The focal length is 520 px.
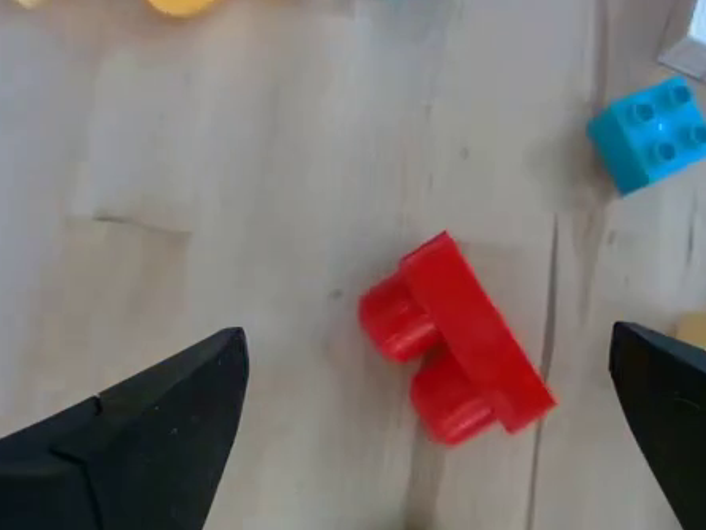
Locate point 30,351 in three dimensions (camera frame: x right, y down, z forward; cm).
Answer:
(-10.7, 2.9, 18.0)

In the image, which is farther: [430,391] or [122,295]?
[122,295]

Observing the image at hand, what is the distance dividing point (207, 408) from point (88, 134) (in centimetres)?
14.3

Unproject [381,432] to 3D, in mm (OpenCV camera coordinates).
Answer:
(10, 58, 180)

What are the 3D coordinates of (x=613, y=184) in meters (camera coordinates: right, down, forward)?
(0.102, -0.031, 0.195)

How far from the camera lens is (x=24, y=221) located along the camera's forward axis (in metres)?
0.19

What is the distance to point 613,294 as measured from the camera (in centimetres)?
18.9

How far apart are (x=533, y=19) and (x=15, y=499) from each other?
0.728ft

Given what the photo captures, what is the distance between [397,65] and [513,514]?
171 millimetres

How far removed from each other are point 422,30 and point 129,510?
0.19m

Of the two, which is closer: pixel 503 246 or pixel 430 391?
pixel 430 391

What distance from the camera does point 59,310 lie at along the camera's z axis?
0.18 m

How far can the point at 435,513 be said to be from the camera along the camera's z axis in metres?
0.18

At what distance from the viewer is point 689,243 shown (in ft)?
0.63

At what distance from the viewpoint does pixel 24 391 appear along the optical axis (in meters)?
0.18

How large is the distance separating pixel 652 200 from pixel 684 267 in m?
0.03

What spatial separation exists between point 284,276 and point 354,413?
5.4cm

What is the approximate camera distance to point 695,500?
3.09 inches

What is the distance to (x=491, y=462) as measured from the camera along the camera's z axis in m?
0.18

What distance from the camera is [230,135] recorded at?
0.19m
